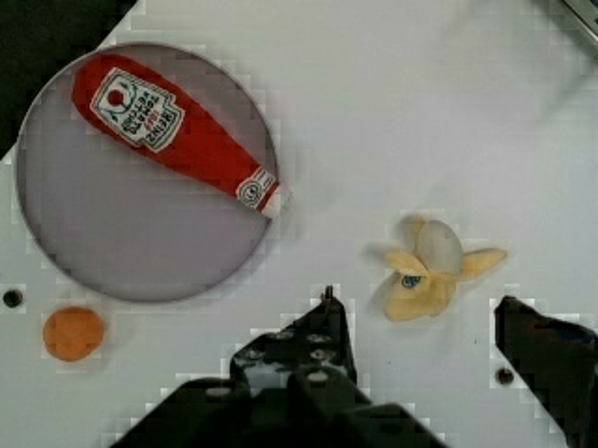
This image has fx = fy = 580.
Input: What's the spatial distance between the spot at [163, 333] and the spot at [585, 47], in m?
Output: 0.508 metres.
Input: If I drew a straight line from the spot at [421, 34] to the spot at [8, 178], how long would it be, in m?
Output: 0.435 metres.
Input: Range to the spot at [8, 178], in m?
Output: 0.581 metres.
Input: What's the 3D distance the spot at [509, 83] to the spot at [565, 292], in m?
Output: 0.214 metres.
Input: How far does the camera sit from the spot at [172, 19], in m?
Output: 0.575 metres.
